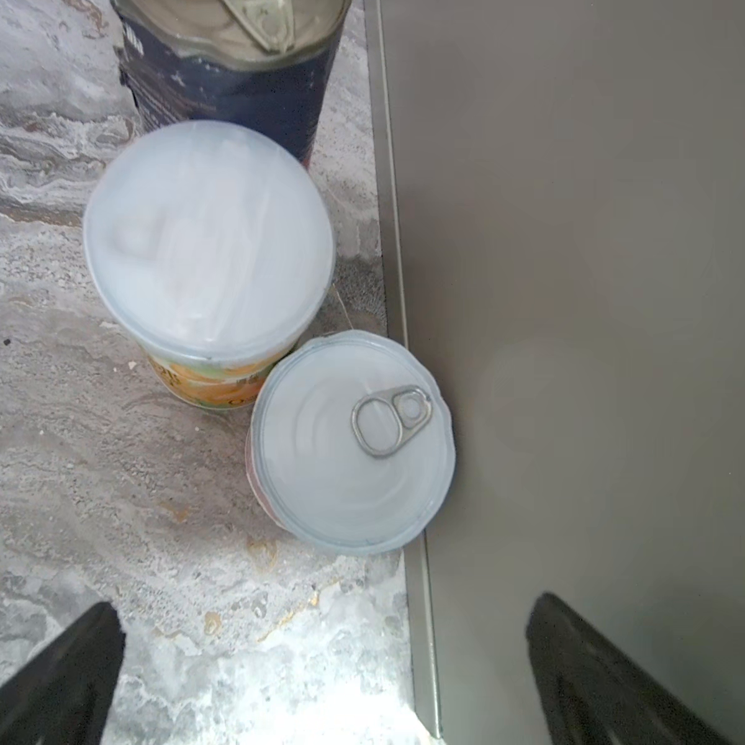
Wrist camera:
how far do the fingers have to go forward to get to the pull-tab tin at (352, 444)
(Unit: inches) 2.5 inches
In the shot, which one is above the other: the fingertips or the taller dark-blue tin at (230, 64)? the taller dark-blue tin at (230, 64)
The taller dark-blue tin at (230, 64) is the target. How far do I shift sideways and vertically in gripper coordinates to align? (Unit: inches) 1.0 inches to the left, 4.4 inches up
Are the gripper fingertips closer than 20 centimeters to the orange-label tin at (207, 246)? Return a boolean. true
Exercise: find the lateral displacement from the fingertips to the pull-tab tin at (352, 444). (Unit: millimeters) 12 millimeters to the right
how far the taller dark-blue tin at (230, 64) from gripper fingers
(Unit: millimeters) 145 millimeters
